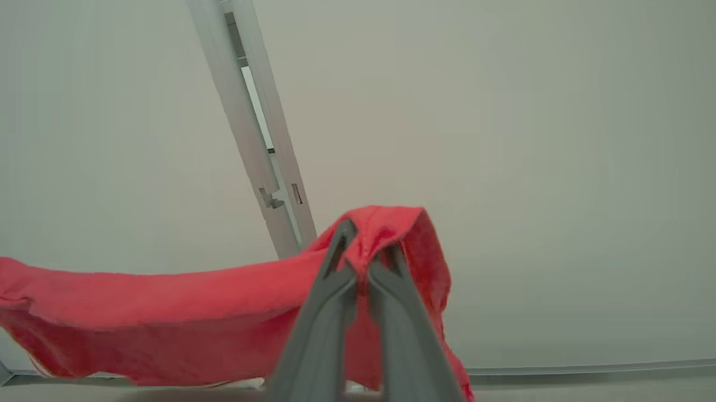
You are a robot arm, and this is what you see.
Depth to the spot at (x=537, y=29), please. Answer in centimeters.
Approx. 38 cm

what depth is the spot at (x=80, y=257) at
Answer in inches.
Approx. 24 in

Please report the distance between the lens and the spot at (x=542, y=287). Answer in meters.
Approx. 0.53 m

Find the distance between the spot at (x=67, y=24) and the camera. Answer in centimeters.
Approx. 44 cm

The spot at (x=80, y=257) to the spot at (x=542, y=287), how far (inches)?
Approx. 33 in

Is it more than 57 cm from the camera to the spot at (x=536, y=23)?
No

